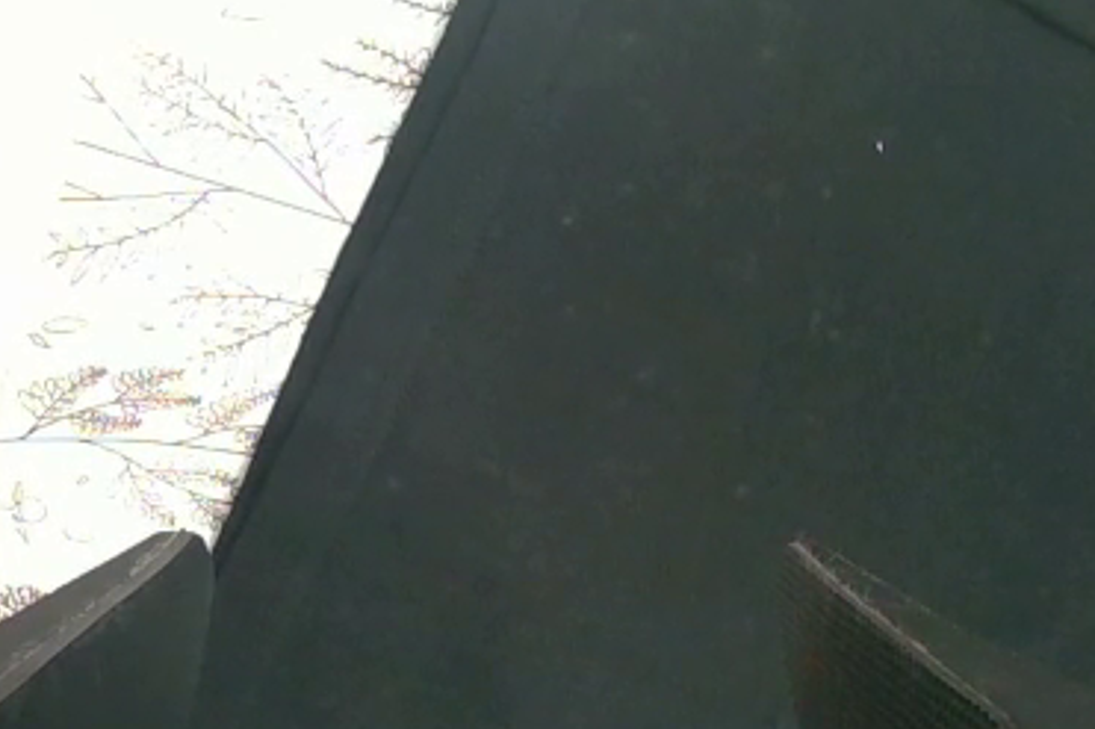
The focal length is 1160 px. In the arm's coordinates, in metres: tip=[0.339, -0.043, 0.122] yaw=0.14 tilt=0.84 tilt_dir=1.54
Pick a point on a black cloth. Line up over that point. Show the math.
Black cloth: at (875, 196)
Where the gripper would land: (399, 485)
Error right in the image ≈ 0.108 m
Error up in the image ≈ 0.065 m
Image right, in the arm's axes = (cos(yaw), sin(yaw)) = (cos(0.14), sin(0.14)) = (0.990, 0.140)
Image up, in the arm's axes = (-sin(yaw), cos(yaw)) = (-0.140, 0.990)
Move = error right * image right + error up * image up = 0.108 * (0.990, 0.140) + 0.065 * (-0.140, 0.990) = (0.098, 0.079) m
New position = tip + move = (0.339, -0.043) + (0.098, 0.079) = (0.437, 0.036) m
Length of the move = sqrt(0.098^2 + 0.079^2) = 0.126 m
Lined up before the move (within 0.02 m)? 0.126 >= 0.02, so no
